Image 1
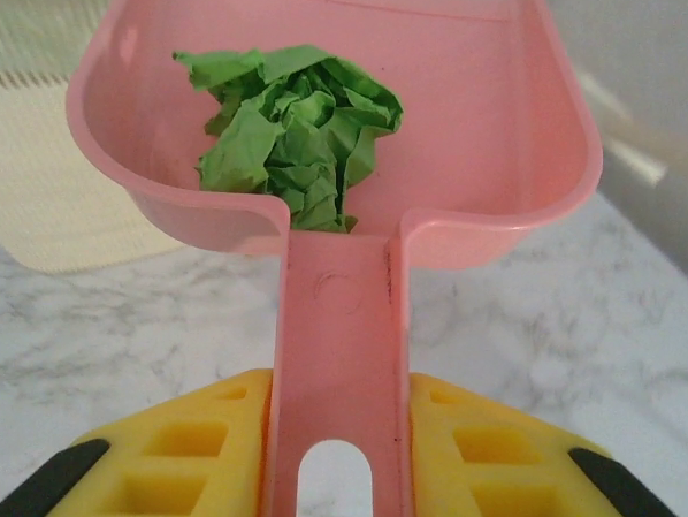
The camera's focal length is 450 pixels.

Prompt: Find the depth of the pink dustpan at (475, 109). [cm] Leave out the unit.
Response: 15.6

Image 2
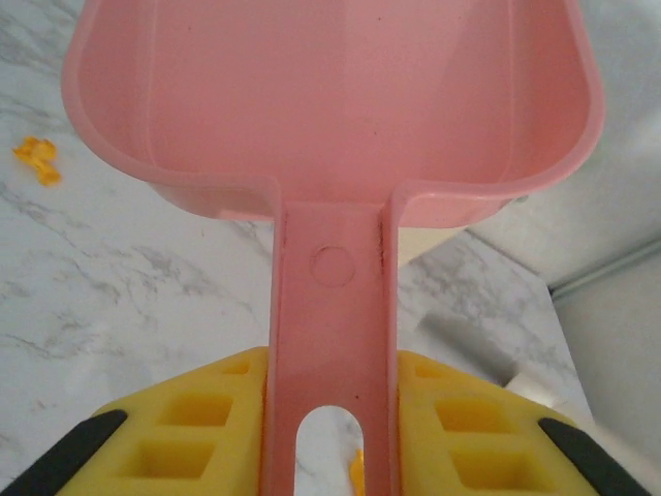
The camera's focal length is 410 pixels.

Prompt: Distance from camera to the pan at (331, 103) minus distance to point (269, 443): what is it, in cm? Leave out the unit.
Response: 5.5

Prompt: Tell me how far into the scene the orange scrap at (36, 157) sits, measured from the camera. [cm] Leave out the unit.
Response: 36.6

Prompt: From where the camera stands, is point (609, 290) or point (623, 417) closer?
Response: point (623, 417)

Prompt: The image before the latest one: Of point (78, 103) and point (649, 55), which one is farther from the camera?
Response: point (649, 55)

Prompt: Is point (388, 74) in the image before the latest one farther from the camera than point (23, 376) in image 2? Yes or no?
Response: no

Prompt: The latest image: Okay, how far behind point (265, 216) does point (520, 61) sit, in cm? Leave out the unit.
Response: 3.2

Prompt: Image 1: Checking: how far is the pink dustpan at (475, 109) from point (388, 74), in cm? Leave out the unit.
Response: 3.3

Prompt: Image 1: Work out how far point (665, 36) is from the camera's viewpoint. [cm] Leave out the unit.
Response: 52.9

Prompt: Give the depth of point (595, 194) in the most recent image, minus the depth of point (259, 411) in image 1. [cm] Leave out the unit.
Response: 67.1

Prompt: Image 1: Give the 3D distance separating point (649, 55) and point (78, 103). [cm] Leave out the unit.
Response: 66.1

